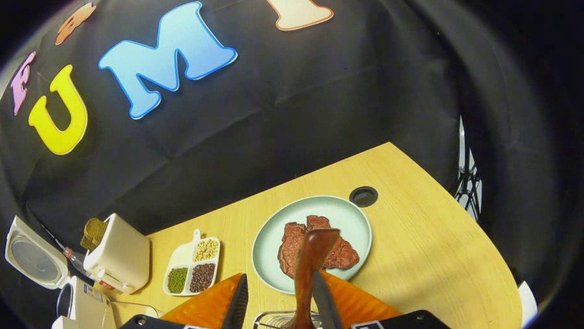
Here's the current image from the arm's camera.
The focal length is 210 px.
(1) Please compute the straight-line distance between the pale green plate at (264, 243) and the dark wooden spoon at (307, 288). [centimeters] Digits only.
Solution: 22.6
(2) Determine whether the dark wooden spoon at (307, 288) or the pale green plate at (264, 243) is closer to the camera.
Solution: dark wooden spoon
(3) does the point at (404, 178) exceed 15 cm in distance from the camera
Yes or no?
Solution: Yes.
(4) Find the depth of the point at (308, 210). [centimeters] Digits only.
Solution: 36.6
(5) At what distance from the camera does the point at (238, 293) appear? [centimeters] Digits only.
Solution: 9.8
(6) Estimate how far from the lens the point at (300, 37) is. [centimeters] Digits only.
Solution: 43.3
